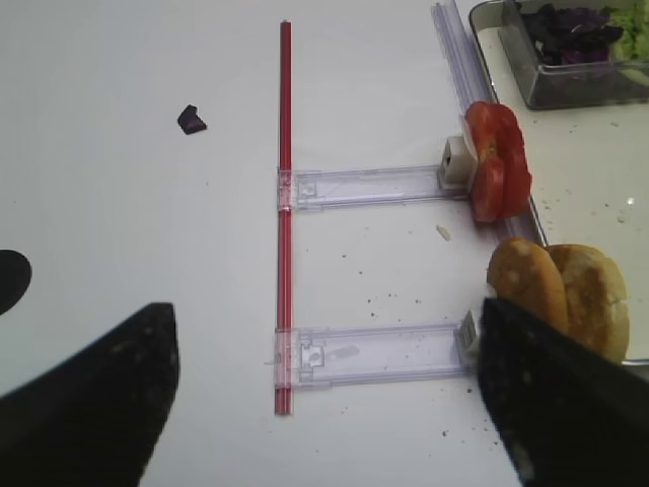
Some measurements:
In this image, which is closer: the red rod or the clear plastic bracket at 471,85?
the red rod
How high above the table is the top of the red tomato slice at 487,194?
5.6 centimetres
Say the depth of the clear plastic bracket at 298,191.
40.9 centimetres
